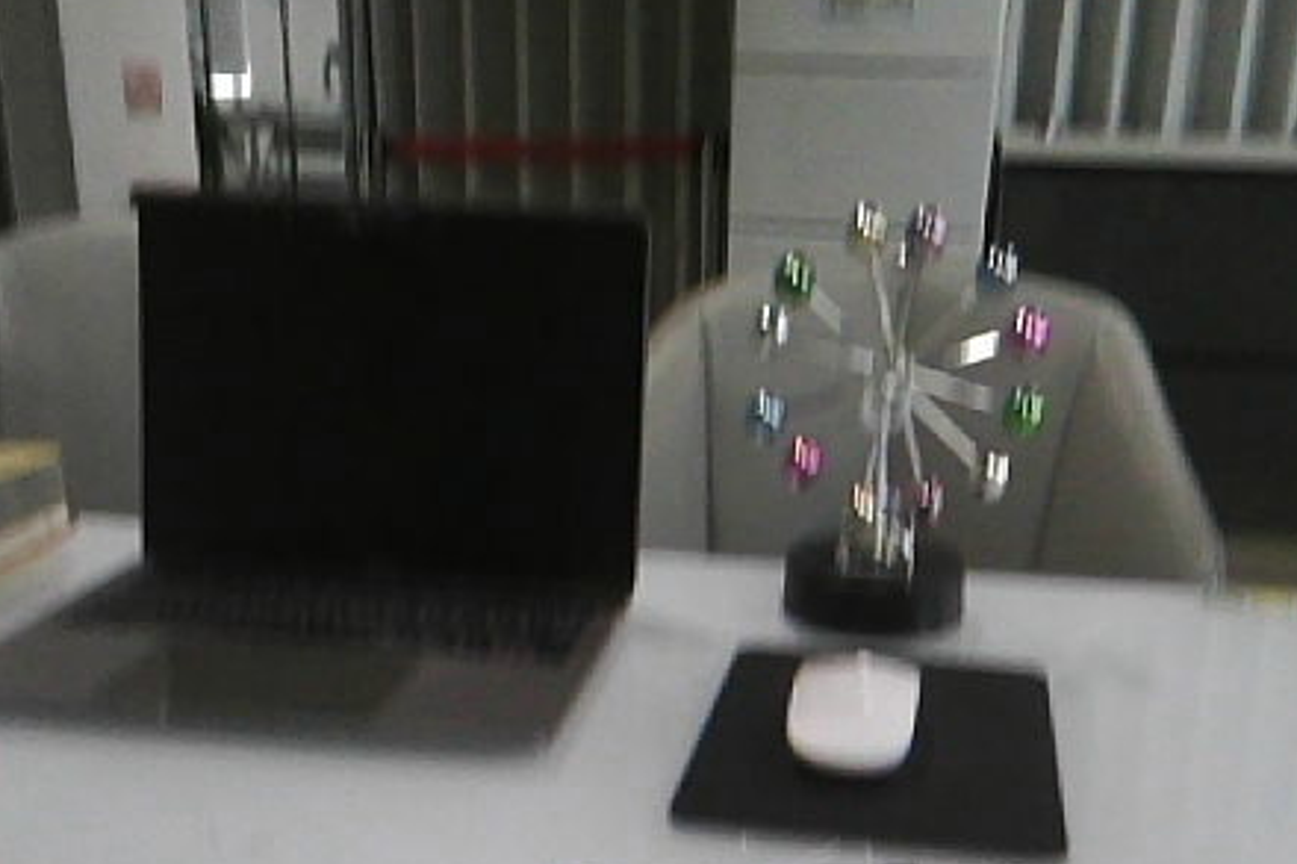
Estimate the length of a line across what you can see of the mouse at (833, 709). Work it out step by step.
Actual size ≈ 5.7 cm
Edge pixels: (788, 703), (914, 721)
Size in the image = √((914 − 788)² + (721 − 703)²) = 127 px
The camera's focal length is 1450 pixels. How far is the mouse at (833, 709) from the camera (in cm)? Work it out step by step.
Distance from the camera = focal length × actual size / size in the image = 1450 × 5.7 / 127 = 65.1 cm
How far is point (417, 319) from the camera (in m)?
0.827
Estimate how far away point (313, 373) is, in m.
0.840
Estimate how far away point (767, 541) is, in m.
1.063
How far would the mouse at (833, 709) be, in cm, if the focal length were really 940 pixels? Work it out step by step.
Distance from the camera = focal length × actual size / size in the image = 940 × 5.7 / 127 = 42.2 cm
